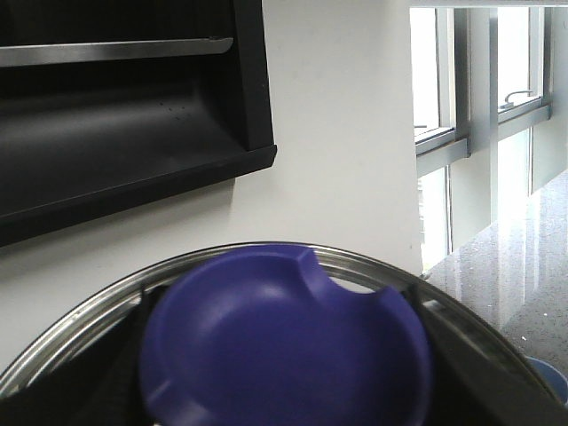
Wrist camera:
- Which of the point at (109, 386) and the point at (368, 114) is the camera farther from?
A: the point at (109, 386)
B: the point at (368, 114)
- B
- How far away from the viewer does the point at (376, 178) sit?
A: 1126 millimeters
B: 672 millimeters
- B
- Where along the depth axis is the point at (181, 181), counting from the camera?
A: 380 millimeters
B: 223 millimeters
- A
- How far back from the lens is the point at (131, 367)?
A: 76 millimeters
B: 151 millimeters
- A
- At what distance from the camera does the point at (551, 188) appear?
A: 568 millimeters
B: 801 millimeters
C: 1130 millimeters
- C
- Report the depth value at the point at (369, 31).
A: 149 millimeters
B: 612 millimeters
C: 302 millimeters
D: 1238 millimeters
- B
- Based on this photo, what's the distance between the point at (109, 386) and the point at (369, 31)?
A: 619 millimeters
B: 1198 millimeters
- A
- What is the Euclidean distance between the point at (181, 181) and the point at (131, 367)?
A: 104 millimeters
B: 314 millimeters
C: 545 millimeters
D: 180 millimeters
- B
